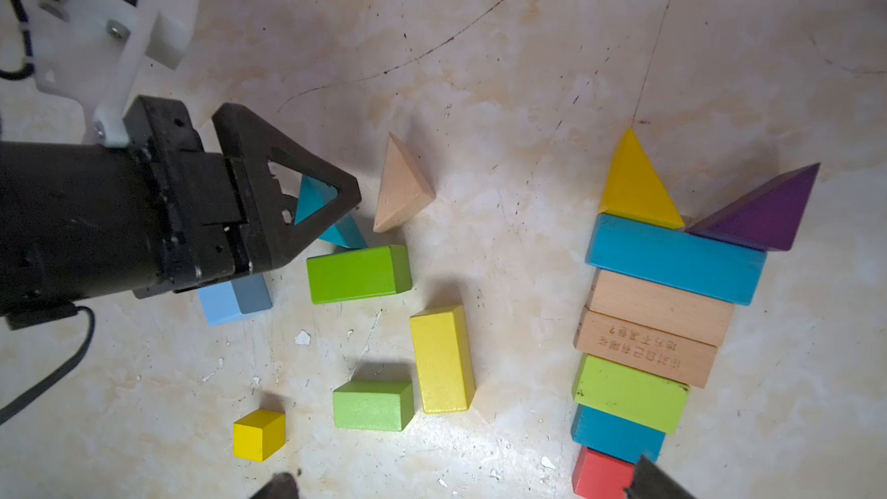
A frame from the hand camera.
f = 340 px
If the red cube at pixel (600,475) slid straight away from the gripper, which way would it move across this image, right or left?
Right
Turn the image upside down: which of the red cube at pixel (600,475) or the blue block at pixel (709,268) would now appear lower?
The blue block
